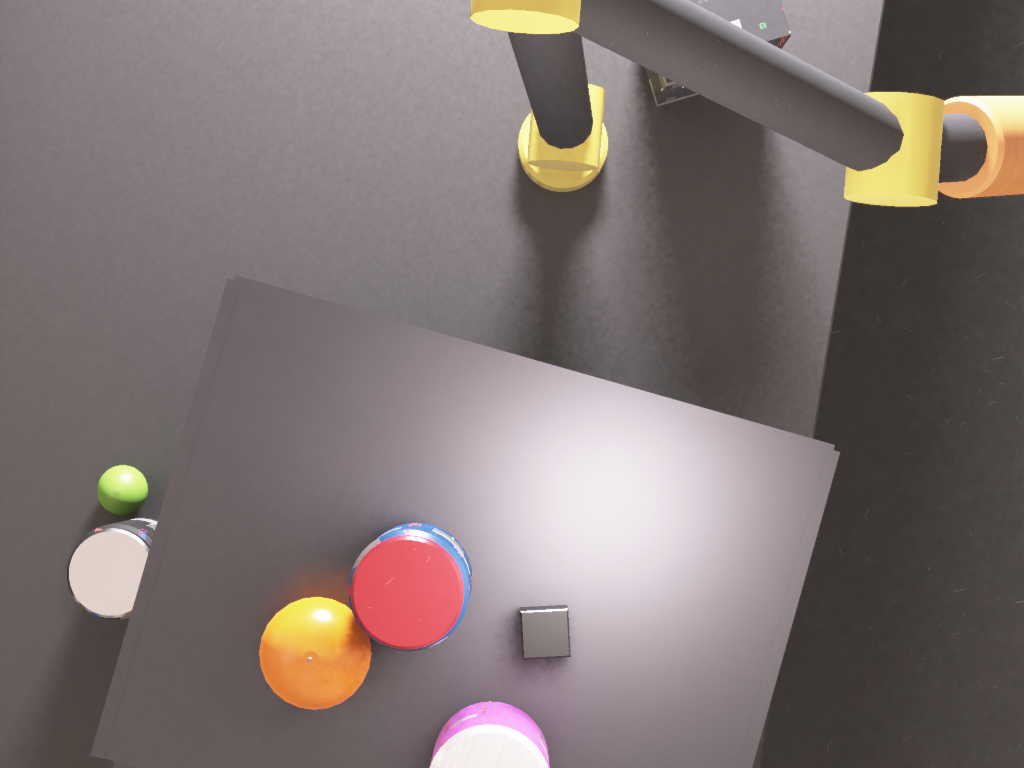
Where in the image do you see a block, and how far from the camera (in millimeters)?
(545, 632), 1248 millimeters

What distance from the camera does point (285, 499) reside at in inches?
50.44

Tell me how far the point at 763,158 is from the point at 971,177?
448 mm

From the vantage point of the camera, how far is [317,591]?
1280 millimetres

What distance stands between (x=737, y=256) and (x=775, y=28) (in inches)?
9.44

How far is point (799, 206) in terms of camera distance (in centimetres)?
173.3

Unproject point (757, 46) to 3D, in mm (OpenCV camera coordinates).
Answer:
(143, -196, 1149)

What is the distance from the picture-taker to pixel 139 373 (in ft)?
5.673

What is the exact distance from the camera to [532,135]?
1599 millimetres

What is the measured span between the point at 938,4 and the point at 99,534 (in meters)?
1.296

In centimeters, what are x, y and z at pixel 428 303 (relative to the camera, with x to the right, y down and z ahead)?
(-7.3, -7.0, 173.1)

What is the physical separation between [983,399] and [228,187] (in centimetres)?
104.7

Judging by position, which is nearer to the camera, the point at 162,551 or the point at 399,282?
the point at 162,551

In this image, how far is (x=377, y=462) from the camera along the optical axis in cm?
128.2

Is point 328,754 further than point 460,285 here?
No

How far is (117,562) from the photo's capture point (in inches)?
62.13

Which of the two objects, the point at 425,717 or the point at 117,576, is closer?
the point at 425,717

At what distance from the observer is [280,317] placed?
128.4 centimetres
